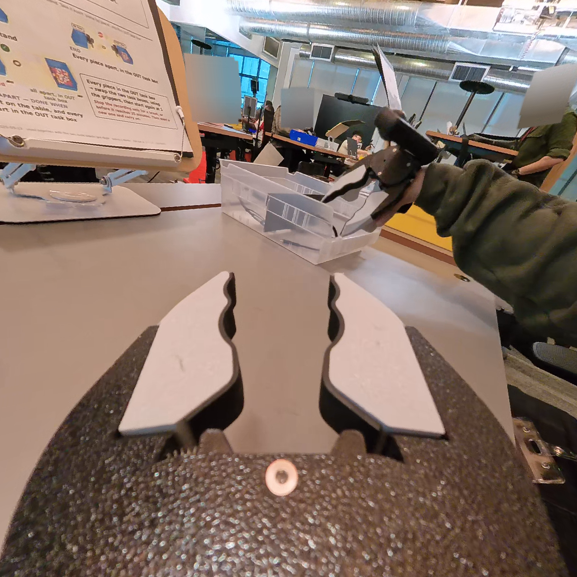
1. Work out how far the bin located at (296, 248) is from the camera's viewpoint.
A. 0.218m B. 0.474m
B. 0.474m
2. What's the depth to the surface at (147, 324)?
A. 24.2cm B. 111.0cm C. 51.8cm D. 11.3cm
A. 24.2cm
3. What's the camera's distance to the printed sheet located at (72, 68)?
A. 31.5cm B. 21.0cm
A. 31.5cm
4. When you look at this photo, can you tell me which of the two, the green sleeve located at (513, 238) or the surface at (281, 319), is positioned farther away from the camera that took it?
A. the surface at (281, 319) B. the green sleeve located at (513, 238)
B. the green sleeve located at (513, 238)
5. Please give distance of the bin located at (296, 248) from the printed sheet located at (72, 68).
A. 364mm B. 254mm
A. 364mm
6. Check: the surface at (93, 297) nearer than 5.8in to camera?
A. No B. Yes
A. No
